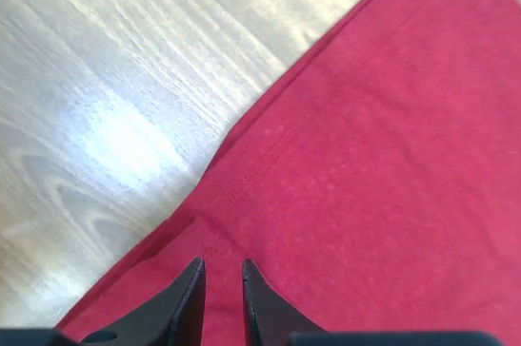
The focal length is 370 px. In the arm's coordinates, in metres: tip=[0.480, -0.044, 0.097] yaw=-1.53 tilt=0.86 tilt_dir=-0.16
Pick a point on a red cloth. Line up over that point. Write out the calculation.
Red cloth: pixel (375, 183)
Where the gripper would land: (199, 248)
Offset right in the picture ≈ 0.114 m
Offset up in the picture ≈ 0.039 m
Picture right, in the arm's axes = (cos(yaw), sin(yaw)) = (cos(-1.53), sin(-1.53)) = (0.041, -0.999)
Picture up, in the arm's axes = (-sin(yaw), cos(yaw)) = (0.999, 0.041)
Move = offset right × picture right + offset up × picture up = 0.114 × (0.041, -0.999) + 0.039 × (0.999, 0.041) = (0.044, -0.112) m
Goal = tip + move = (0.480, -0.044) + (0.044, -0.112) = (0.524, -0.156) m
Length of the move = √(0.044² + (-0.112)²) = 0.120 m
Already lined up (within 0.02 m)? 0.120 ≥ 0.02, so no
